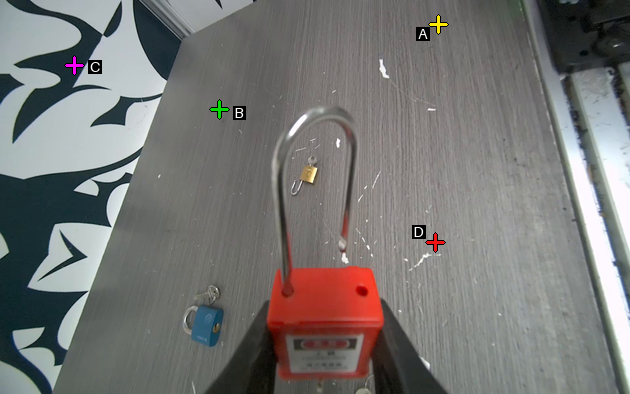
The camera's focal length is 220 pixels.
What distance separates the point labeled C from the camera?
18.1 inches

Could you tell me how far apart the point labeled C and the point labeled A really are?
27.3 inches

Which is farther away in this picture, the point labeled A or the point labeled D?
The point labeled A

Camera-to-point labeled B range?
17.2 inches

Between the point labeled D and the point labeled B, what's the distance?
17.0 inches

